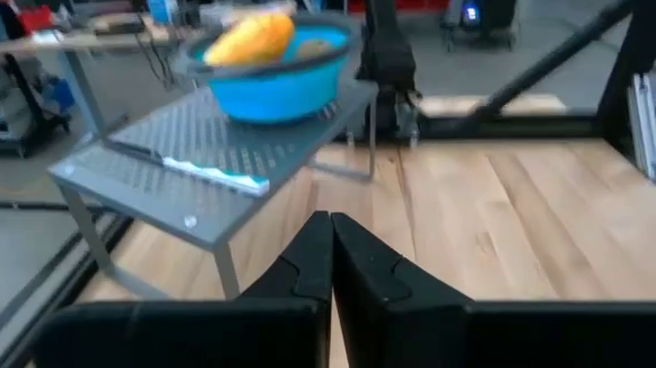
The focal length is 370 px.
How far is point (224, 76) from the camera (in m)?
0.321
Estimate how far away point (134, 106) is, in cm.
287.0
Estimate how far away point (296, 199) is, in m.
0.542
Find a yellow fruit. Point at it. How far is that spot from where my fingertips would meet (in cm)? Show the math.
Where the fingertips would meet: at (331, 231), depth ~ 11.0 cm
Yellow fruit: at (253, 44), depth ~ 38.2 cm
Ahead = object depth - fingertip depth = 38.2 - 11.0 = 27.2 cm
Right of the fingertips ~ -5.7 cm
Down from the fingertips ~ -14.8 cm
Distance = sqrt(ahead**2 + right**2 + down**2) = sqrt(27.2**2 + (-5.7)**2 + (-14.8)**2) = 31.5 cm
